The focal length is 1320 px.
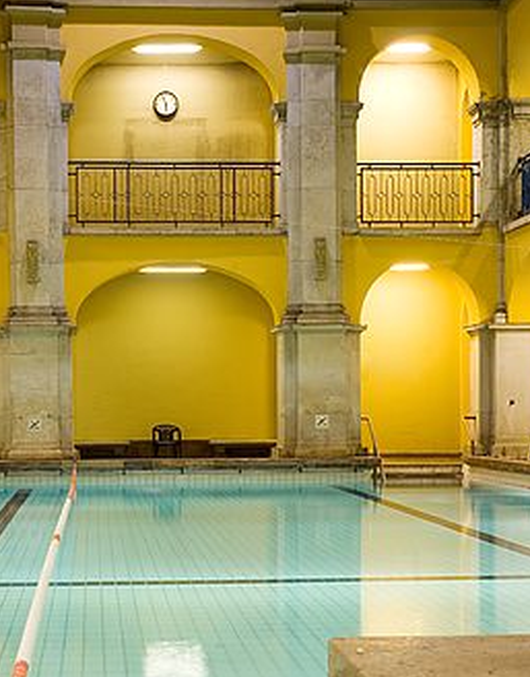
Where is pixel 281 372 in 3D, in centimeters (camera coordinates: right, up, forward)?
(31, -63, 2443)

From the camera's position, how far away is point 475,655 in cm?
280

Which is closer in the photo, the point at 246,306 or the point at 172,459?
the point at 172,459

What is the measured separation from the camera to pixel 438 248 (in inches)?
981

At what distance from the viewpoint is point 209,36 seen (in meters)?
24.8

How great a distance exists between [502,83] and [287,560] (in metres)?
15.2

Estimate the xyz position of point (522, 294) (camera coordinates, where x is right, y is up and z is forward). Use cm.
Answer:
(471, 80, 2428)

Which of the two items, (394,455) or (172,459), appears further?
(394,455)

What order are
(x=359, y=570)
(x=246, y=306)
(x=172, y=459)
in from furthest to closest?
(x=246, y=306)
(x=172, y=459)
(x=359, y=570)

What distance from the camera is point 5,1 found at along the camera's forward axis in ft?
78.0

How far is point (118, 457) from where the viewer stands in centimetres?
2653

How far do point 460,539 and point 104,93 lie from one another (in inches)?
673

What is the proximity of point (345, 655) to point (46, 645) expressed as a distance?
519cm

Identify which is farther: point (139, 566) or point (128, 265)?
point (128, 265)

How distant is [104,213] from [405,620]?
19.7m

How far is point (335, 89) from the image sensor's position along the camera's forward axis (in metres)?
24.4

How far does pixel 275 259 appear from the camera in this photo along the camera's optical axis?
24.7 meters

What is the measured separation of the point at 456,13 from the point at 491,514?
1162 centimetres

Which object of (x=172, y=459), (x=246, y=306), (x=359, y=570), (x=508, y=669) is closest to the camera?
(x=508, y=669)

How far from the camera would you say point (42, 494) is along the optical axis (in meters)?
20.4

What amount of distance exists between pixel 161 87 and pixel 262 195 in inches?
127

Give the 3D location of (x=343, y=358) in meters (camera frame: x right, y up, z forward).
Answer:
(1.44, -0.36, 24.29)

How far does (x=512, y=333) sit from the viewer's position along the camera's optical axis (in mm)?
24514
